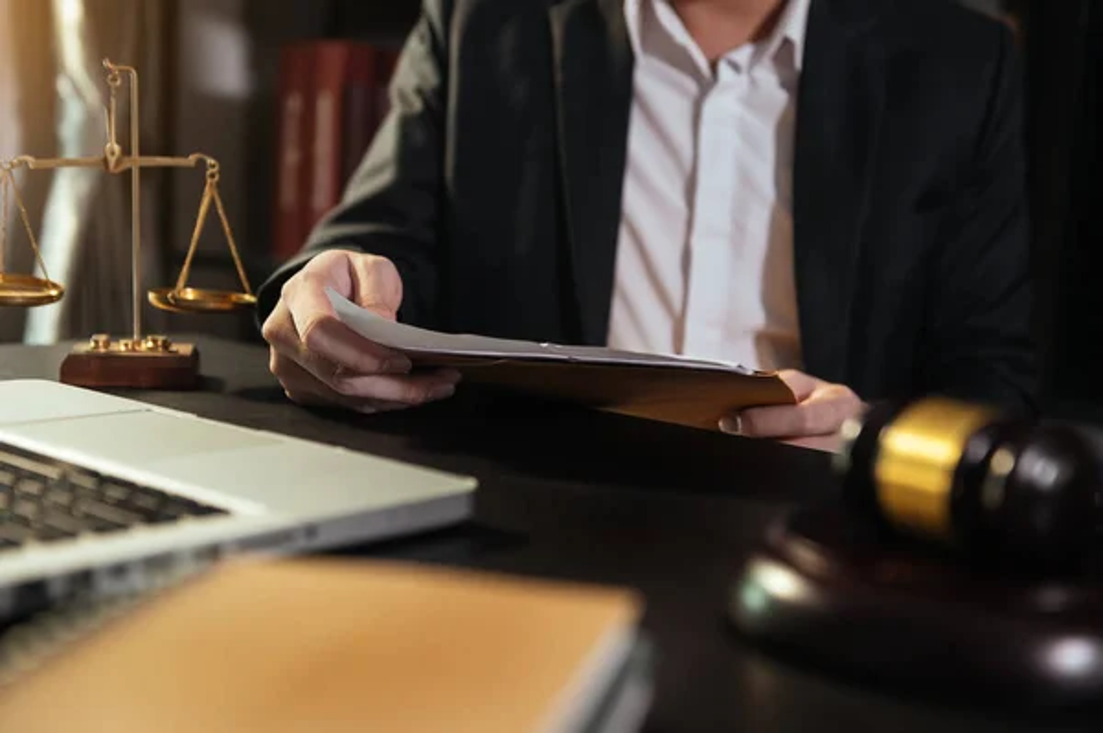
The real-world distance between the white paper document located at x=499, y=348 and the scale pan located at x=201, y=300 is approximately 0.38 m.
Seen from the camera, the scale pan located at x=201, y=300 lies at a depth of 1.38 m.
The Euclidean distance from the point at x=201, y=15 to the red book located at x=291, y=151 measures 0.23 m.
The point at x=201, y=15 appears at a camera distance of 2.22 m.
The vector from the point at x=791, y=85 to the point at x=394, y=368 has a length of 0.60 m.
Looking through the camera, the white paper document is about 1.09 m away.
